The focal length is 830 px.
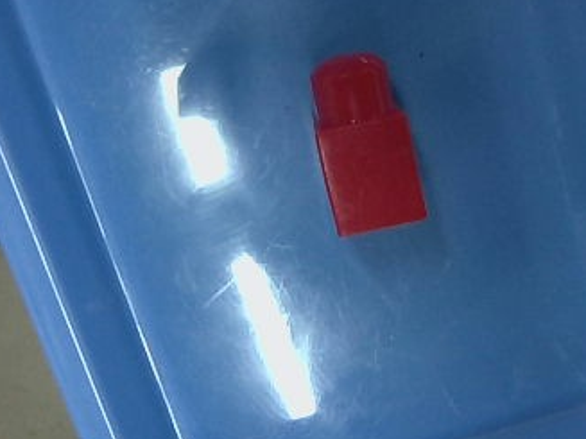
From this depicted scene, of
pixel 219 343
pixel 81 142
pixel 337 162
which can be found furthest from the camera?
pixel 219 343

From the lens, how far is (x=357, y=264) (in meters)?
0.32

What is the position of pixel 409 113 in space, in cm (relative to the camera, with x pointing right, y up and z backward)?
(4.2, 3.9, -30.0)

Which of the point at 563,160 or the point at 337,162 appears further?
the point at 563,160

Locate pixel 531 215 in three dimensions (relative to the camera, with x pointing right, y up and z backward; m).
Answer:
(0.090, 0.001, -0.313)

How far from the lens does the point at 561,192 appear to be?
31.0cm

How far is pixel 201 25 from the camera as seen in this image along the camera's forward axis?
28.9 cm

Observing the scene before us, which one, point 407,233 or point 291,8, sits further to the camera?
point 407,233

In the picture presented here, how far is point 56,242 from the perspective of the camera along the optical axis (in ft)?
0.95

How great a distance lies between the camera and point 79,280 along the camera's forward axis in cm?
29.7

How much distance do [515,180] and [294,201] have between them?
0.270ft

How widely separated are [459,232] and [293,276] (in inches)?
2.57

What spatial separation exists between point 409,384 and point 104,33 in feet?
0.58

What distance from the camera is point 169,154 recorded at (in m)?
0.30

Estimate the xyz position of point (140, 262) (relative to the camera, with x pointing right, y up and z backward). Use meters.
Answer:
(-0.057, -0.016, -0.313)

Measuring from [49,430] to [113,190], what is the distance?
10.2cm

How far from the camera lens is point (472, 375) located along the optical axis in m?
0.33

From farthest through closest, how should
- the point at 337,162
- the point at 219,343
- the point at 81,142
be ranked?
the point at 219,343 → the point at 81,142 → the point at 337,162

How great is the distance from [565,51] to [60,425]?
0.24 m

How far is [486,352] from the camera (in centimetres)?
32.9

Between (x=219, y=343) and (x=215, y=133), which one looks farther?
(x=219, y=343)

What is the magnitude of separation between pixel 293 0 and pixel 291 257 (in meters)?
0.10

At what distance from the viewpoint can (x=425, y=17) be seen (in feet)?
0.95
